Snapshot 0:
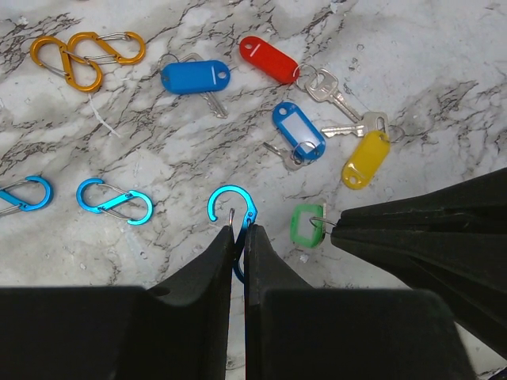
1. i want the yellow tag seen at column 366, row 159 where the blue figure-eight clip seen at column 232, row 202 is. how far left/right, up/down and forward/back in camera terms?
3.9 inches left, 1.2 inches down and 0.4 inches back
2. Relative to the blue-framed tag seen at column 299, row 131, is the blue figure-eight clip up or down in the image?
Down
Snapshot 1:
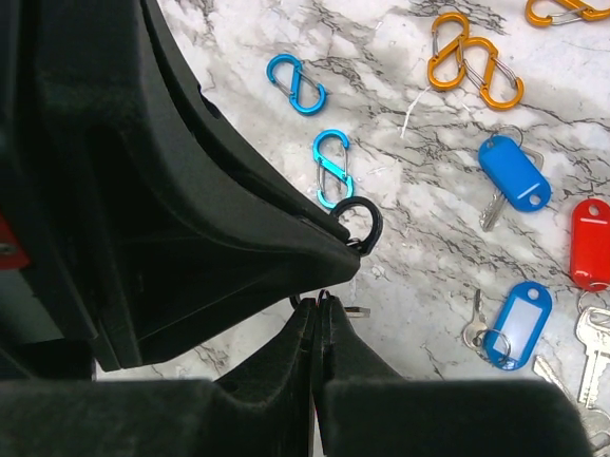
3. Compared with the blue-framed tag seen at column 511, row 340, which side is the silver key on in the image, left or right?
Right
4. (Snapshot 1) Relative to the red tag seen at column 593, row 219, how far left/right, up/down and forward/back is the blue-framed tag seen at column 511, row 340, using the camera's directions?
1.7 inches left, 2.5 inches down and 0.1 inches back
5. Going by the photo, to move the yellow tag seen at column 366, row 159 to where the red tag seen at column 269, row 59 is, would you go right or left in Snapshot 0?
Left
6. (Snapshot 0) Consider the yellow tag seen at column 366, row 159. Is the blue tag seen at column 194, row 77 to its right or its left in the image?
Left
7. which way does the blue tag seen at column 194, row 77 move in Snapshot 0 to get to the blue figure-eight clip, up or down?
Down
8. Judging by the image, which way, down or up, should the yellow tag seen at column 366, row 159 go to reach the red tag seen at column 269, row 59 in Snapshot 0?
Up
